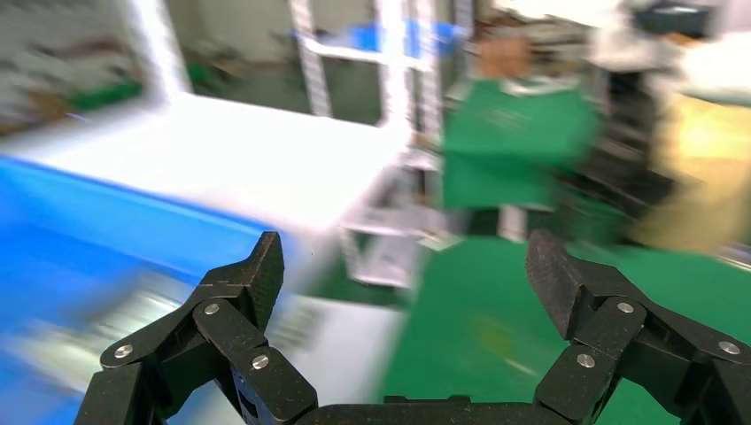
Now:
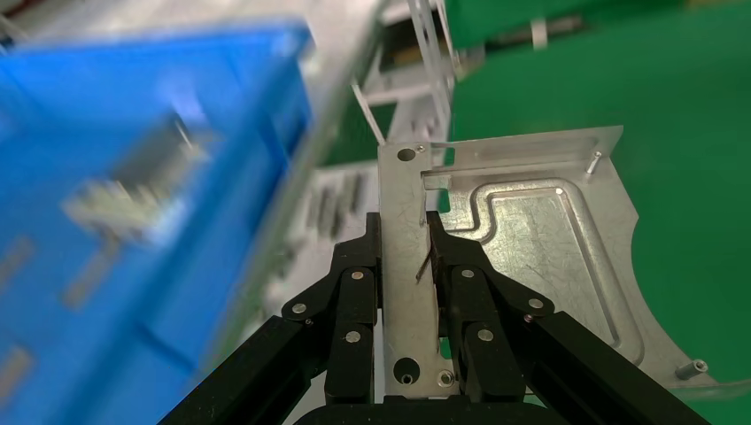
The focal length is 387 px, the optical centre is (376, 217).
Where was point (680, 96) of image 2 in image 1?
hidden
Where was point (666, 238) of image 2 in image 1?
out of view
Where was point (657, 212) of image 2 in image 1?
out of view
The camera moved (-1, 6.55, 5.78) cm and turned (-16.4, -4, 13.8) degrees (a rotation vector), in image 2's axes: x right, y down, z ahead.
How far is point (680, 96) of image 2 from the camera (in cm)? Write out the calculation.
In image 1: hidden, so can't triangulate
Depth ~ 53.0 cm
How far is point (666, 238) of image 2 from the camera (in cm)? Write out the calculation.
In image 1: out of view, so can't triangulate
Depth ~ 41.4 cm
